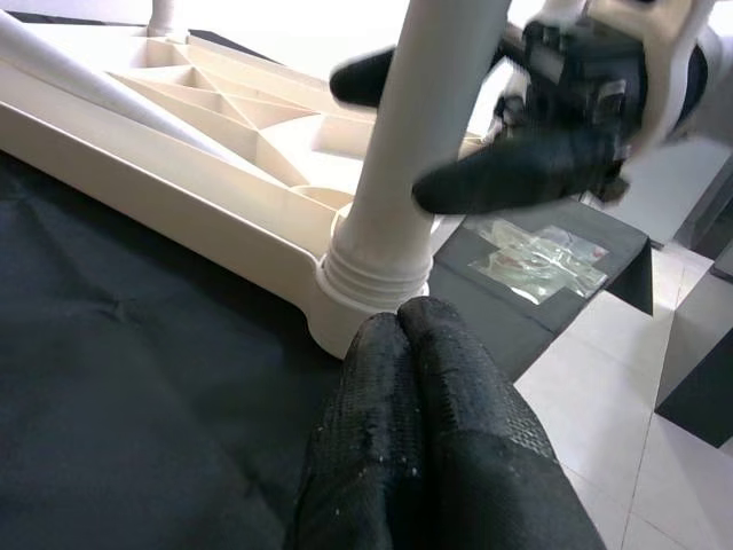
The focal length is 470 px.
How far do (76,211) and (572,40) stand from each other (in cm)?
27.4

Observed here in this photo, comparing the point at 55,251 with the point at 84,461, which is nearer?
the point at 84,461

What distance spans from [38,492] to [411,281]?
15.4cm

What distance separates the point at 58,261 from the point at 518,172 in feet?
0.742

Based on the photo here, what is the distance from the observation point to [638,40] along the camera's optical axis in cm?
17.7

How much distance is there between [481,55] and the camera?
6.52 inches

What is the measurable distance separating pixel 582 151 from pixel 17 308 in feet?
0.811

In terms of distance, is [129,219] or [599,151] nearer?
[599,151]

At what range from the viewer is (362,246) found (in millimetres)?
205

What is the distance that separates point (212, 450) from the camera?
7.08 inches

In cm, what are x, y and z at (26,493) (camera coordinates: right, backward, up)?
(-10.9, -14.8, -7.0)

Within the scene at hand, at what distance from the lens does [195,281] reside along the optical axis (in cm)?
24.9

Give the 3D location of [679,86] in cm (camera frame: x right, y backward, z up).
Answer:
(11.8, -17.7, 7.0)

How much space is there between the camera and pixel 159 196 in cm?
24.4

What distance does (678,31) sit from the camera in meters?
0.169

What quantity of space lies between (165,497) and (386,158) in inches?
5.86

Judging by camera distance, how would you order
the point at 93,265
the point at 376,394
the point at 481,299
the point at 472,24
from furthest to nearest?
1. the point at 481,299
2. the point at 93,265
3. the point at 472,24
4. the point at 376,394

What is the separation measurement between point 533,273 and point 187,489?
12.24 inches

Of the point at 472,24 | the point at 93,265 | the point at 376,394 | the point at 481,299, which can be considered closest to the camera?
the point at 376,394

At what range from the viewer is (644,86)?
0.593 feet

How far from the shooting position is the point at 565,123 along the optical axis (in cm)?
18.4

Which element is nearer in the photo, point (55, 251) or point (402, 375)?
point (402, 375)

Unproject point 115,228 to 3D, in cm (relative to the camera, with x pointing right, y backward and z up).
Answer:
(-14.8, -26.9, 2.5)
